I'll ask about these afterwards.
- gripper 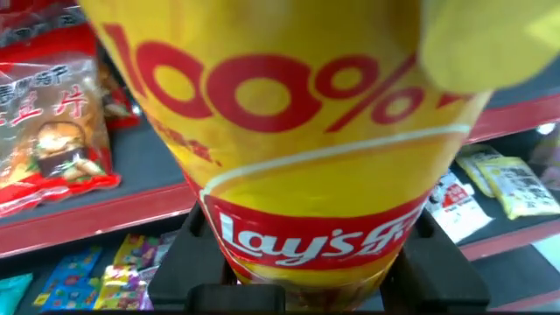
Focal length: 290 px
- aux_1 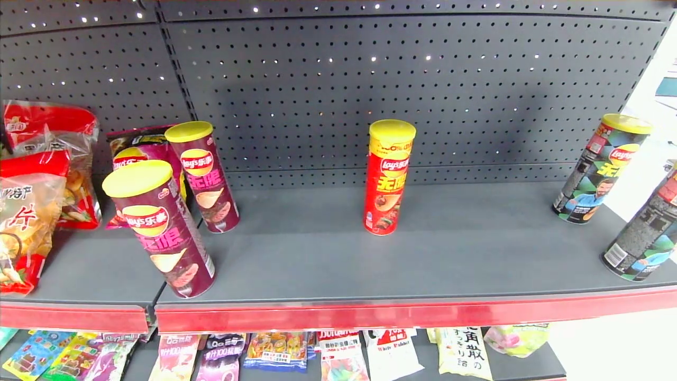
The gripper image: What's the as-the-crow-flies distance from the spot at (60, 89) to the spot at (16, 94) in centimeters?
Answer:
5.7 centimeters
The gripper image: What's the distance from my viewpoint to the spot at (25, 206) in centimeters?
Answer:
33.4 centimeters
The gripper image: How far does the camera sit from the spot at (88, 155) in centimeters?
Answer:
34.2 centimeters
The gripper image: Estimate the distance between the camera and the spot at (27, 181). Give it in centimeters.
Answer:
33.2 centimeters
